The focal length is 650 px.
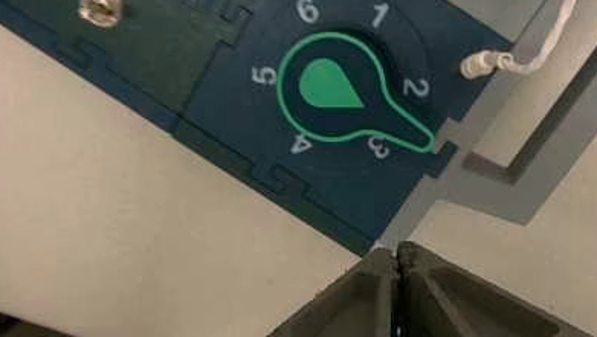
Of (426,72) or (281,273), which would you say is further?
(281,273)

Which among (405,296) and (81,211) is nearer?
(405,296)

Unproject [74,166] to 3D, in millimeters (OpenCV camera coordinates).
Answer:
(-131, -1, 398)

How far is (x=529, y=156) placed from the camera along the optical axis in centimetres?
25.7

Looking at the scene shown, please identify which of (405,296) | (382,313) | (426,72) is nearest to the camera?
(382,313)

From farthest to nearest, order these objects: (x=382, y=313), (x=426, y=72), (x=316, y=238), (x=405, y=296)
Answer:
1. (x=316, y=238)
2. (x=426, y=72)
3. (x=405, y=296)
4. (x=382, y=313)

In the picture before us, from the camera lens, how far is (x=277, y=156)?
10.86 inches

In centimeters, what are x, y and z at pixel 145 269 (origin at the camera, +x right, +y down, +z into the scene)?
(-9.1, 6.1, 40.6)

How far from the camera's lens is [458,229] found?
0.354 metres

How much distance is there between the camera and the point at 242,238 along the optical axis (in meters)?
0.386

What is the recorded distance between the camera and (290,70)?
24.5 cm

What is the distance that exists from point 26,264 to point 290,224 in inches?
6.85

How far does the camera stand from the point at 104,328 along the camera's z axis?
42.5 cm

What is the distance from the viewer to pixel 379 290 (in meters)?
0.108

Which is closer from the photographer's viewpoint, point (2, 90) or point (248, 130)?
point (248, 130)

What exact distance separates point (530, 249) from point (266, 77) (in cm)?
18.1

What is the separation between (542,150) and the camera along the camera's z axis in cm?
25.0

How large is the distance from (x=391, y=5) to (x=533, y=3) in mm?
54

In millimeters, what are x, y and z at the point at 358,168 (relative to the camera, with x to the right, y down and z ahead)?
(26, 0, 269)

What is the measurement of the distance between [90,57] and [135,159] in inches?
4.40

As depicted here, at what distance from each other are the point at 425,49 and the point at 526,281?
169 millimetres

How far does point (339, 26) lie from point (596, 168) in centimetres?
16.7

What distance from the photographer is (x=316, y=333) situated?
0.303 feet
